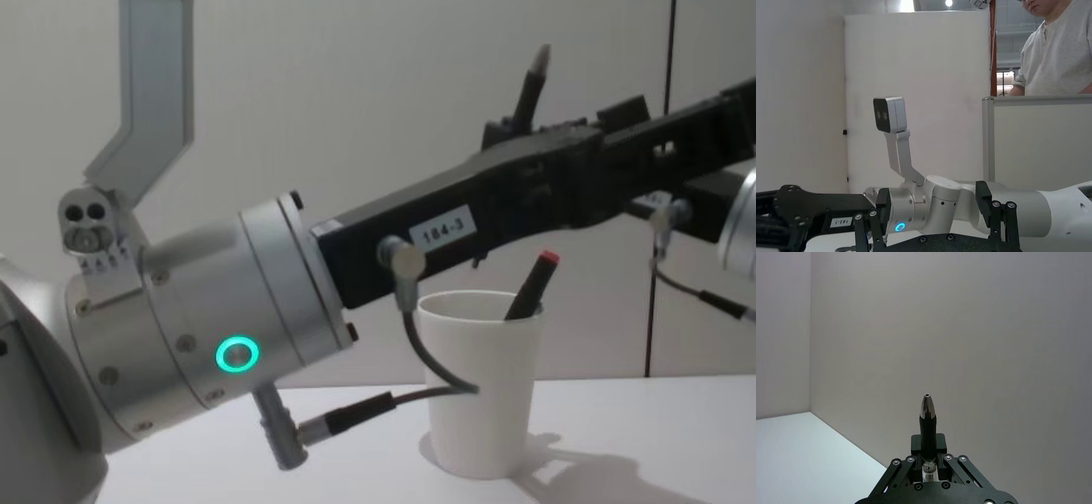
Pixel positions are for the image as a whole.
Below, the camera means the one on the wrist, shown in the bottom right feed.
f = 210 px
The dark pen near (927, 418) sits 12.9 centimeters from the camera.
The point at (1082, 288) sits 23.5 centimeters from the camera.
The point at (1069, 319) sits 24.6 centimeters from the camera.
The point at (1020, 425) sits 29.1 centimeters from the camera.
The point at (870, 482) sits 44.6 centimeters from the camera.
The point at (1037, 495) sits 28.0 centimeters from the camera.
